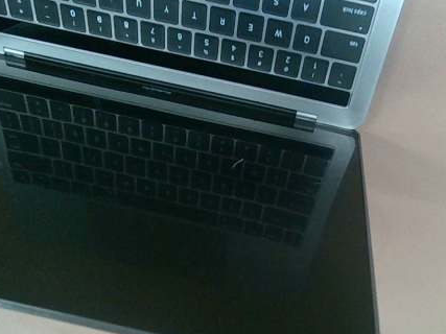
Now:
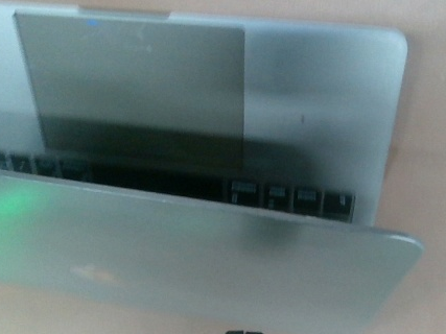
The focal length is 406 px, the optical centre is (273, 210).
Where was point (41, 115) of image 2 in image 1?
out of view
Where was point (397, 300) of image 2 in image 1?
[415, 86]
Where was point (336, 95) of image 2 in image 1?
out of view
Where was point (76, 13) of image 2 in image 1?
out of view
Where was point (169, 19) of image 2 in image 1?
out of view
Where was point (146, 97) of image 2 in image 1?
out of view
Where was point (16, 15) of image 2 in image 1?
out of view
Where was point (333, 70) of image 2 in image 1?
out of view
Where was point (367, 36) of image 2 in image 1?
out of view
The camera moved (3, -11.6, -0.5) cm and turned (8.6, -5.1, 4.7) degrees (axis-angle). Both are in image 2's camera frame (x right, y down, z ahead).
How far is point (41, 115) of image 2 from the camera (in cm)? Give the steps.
Same point in image 1: out of view, so can't triangulate
Depth by eye ≈ 25.5 cm
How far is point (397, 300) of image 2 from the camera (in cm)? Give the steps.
Same point in image 1: (415, 86)
Lens distortion: small
With the camera's turn undone = (415, 86) rotated by (-8.6, 5.1, -4.7) degrees = (443, 135)
Parallax in y = 135 - 300 = -165 px
Pixels from centre = 135 - 210 = -75 px
Depth = (focal length × move down - pixels from centre × move ahead) / parallax = (406 × (-11.6) - (-75) × (-0.5)) / (-165) = (-4709.6 - 37.5) / (-165) = -4747.1 / (-165) = 28.8 cm
